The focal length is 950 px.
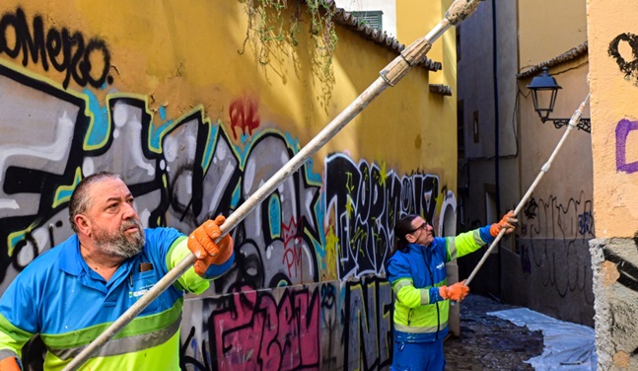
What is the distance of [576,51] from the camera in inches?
552

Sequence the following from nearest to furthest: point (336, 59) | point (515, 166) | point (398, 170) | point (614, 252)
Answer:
1. point (614, 252)
2. point (336, 59)
3. point (398, 170)
4. point (515, 166)

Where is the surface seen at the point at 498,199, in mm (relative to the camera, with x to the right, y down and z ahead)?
(3615, 279, 19464)

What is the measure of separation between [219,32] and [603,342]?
14.1 ft

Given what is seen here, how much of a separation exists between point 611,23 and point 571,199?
38.3 ft

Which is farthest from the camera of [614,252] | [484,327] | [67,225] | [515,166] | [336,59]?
[515,166]

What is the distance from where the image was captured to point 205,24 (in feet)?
22.6

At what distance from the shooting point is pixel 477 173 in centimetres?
2114

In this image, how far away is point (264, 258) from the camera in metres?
7.95

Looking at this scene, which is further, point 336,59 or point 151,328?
point 336,59

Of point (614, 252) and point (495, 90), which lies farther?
point (495, 90)

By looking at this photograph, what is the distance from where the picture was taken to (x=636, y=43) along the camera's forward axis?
12.0 feet

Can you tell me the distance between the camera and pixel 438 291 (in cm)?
725

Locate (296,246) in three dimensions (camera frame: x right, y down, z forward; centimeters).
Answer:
(-21, 55, 864)

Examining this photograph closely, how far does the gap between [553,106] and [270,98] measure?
768cm

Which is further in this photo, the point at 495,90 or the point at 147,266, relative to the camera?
the point at 495,90

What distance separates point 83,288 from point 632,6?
2462mm

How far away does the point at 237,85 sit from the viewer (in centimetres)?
743

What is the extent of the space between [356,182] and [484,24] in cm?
1123

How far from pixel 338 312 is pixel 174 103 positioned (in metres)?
3.90

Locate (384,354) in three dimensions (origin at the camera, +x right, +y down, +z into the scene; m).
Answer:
(0.75, 1.97, 11.27)

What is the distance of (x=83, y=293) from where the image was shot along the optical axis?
3934mm

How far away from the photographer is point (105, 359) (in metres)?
3.89
